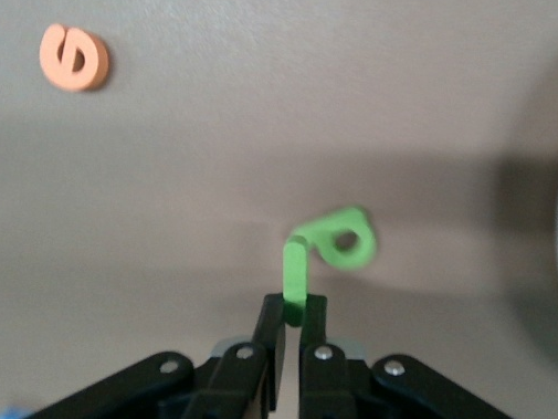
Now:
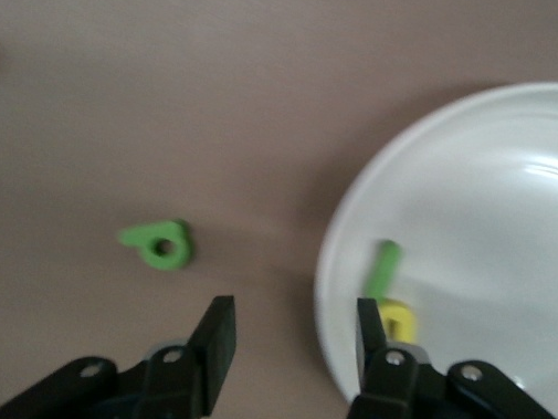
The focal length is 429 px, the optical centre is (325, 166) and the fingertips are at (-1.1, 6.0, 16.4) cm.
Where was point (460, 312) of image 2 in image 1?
out of view
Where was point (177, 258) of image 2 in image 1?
[364, 251]
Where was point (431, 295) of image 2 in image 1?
out of view
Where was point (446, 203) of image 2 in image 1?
out of view
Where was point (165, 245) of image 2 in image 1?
[347, 238]
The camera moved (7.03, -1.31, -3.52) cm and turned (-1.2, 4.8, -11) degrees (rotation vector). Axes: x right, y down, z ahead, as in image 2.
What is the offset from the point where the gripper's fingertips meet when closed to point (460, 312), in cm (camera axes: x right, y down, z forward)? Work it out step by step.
Same point in image 1: out of view, so can't triangulate
Estimated depth: about 21.9 cm
Right of the camera = (x - centre x) * depth / focal length = (460 - 325) * 21.9 / 429 = 6.9 cm
Down from the camera = (y - centre y) * depth / focal length = (312 - 166) * 21.9 / 429 = 7.5 cm
From the fingertips = (right, down, depth) - fingertips = (6.9, 7.5, 21.9) - (-1.1, 6.0, 16.4) = (8.0, 1.5, 5.5) cm
Between the fingers? no
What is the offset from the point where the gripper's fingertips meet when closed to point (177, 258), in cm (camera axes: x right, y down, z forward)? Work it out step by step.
Same point in image 1: (364, 251)
Lens distortion: small
Corrected for the turn = (364, 251) rotated by (1.2, -4.8, 11) degrees = (312, 244)
Shift in x = 312 - 177 = 135 px
Pixels from centre = 312 - 325 = -13 px
Depth = (focal length * move right - pixels from centre * move ahead) / shift = (429 * 7.03 - (-13) * (-3.52)) / 135 = (3015.87 - 45.76) / 135 = 2970.11 / 135 = 22.0 cm
Right of the camera = (x - centre x) * depth / focal length = (177 - 325) * 22.0 / 429 = -7.6 cm
Down from the camera = (y - centre y) * depth / focal length = (258 - 166) * 22.0 / 429 = 4.7 cm
From the fingertips = (right, down, depth) - fingertips = (-7.6, 4.7, 22.0) - (-1.1, 6.0, 16.4) = (-6.5, -1.3, 5.6) cm
Between the fingers? no
